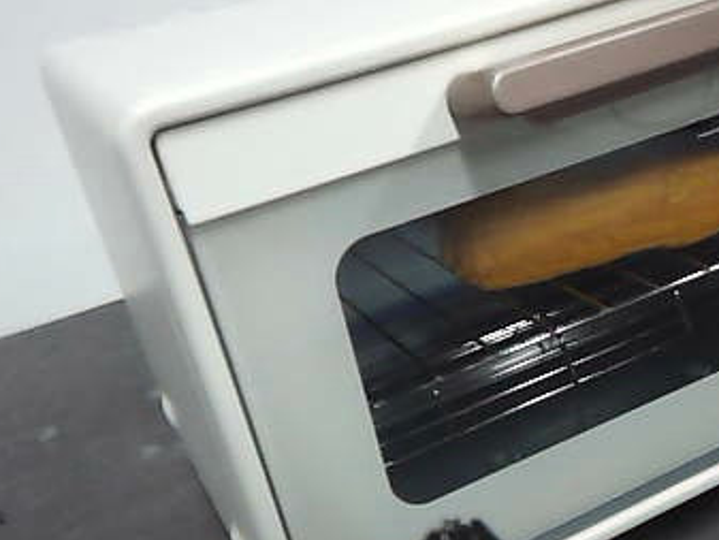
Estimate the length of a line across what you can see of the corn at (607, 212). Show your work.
Actual span ≈ 3.0 cm
Opposite edges: (599, 179), (619, 258)
Span in pixels = √((619 − 599)² + (258 − 179)²) = 81 px
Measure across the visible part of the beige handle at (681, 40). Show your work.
Actual span ≈ 1.3 cm
Opposite edges: (672, 12), (688, 63)
Span in pixels = √((688 − 672)² + (63 − 12)²) = 53 px
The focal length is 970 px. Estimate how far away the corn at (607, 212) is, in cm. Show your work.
Depth = focal length × actual span ÷ span in pixels = 970 × 3.0 ÷ 81 = 35.9 cm
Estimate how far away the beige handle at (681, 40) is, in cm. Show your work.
Depth = focal length × actual span ÷ span in pixels = 970 × 1.3 ÷ 53 = 23.8 cm
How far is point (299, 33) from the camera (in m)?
0.28
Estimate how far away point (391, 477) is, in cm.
28.4
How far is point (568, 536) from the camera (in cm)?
32.1
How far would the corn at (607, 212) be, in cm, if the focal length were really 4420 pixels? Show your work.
Depth = focal length × actual span ÷ span in pixels = 4420 × 3.0 ÷ 81 = 163.7 cm
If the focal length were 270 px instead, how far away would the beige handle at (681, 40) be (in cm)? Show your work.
Depth = focal length × actual span ÷ span in pixels = 270 × 1.3 ÷ 53 = 6.6 cm
